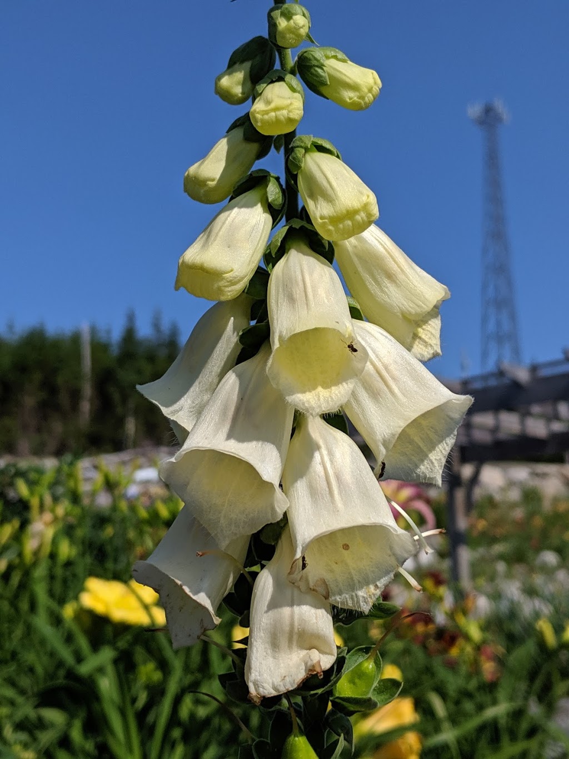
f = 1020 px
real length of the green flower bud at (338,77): 1 inch
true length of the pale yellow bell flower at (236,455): 2 inches
